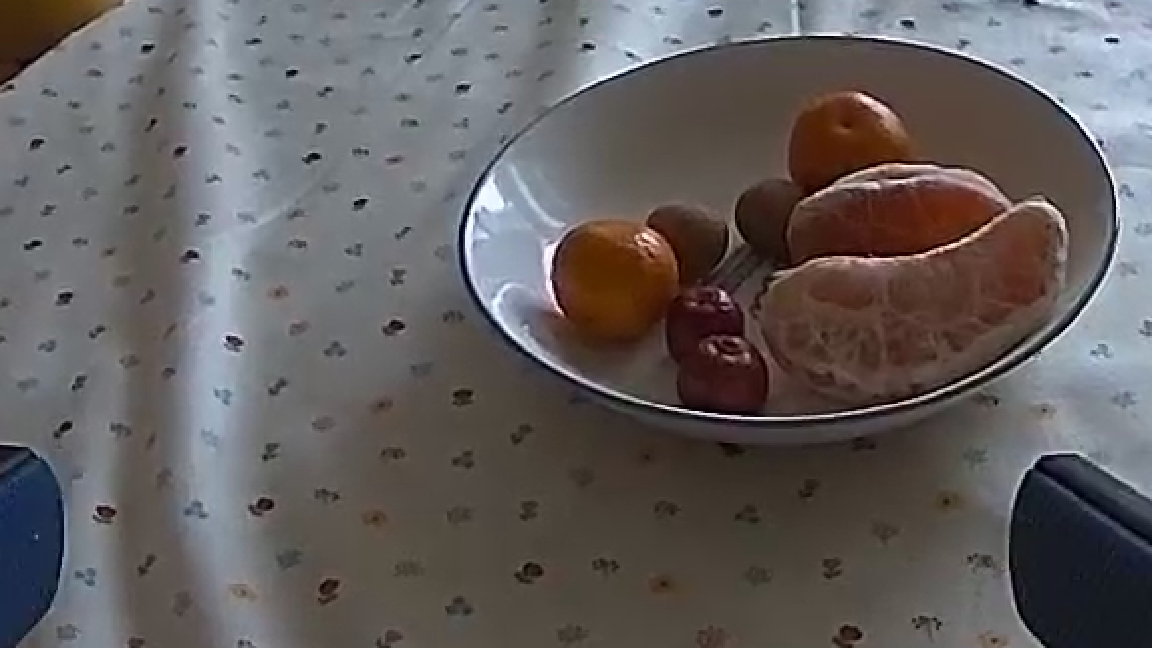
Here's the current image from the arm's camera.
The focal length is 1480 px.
<question>what's the camera-frame offset from the large peeled citrus segment at 876,332 to the cloth at 390,601 (left/right, up/down, forward/back)?</question>
<answer>left by 13.7 centimeters, down by 7.1 centimeters, back by 2.2 centimeters</answer>
<question>Left or right: which way does the white bowl at 688,126 travel to reach the large peeled citrus segment at 876,332 in this shot?</question>
<answer>right</answer>
<question>To put the large peeled citrus segment at 876,332 at the white bowl at 688,126, which way in the frame must it move? Answer with up or down.</question>
<answer>up</answer>
